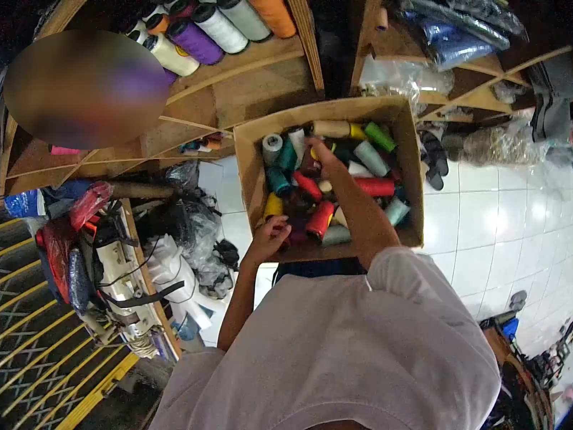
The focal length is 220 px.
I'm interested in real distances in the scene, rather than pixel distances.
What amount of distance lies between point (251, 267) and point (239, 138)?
31.4 centimetres

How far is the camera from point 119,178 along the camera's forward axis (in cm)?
99.4

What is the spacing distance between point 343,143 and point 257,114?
0.918 ft

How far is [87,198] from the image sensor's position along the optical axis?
0.663m

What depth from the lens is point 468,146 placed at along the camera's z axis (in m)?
0.781

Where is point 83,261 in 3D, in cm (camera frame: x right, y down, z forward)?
(-86.5, 18.6, 62.6)

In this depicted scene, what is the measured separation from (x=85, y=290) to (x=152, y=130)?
0.751 m

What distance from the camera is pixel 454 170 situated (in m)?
1.077

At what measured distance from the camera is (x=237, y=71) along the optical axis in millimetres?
297

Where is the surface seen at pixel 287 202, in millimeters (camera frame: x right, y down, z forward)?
(4, -38, 683)

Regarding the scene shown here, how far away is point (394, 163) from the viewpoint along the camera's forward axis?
0.550m

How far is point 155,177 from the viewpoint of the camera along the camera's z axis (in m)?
1.165

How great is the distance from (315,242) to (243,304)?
0.253 metres

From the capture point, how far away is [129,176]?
1.032 m

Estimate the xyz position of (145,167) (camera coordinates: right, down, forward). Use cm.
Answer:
(-81.0, -28.6, 106.5)

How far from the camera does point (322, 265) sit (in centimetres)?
55.7

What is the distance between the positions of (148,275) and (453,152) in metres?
1.691

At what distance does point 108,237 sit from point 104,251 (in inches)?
2.63
